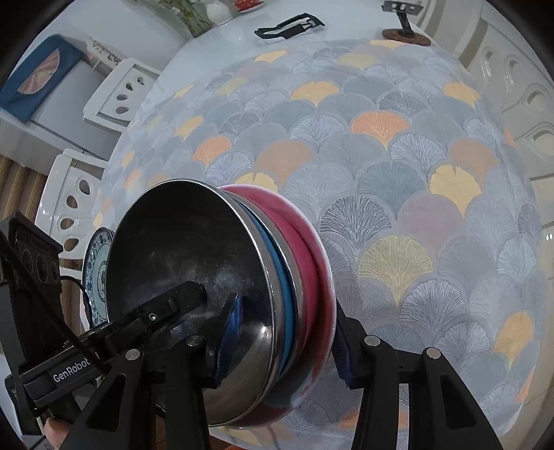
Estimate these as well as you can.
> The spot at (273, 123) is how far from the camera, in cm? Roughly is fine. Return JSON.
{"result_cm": 21}
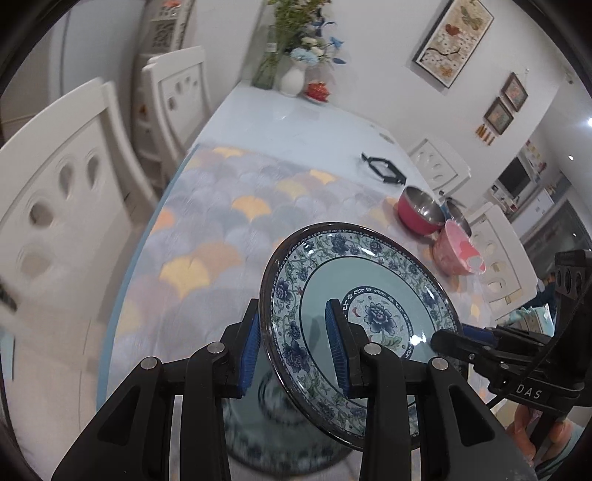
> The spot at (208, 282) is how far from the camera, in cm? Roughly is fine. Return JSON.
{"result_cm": 24}
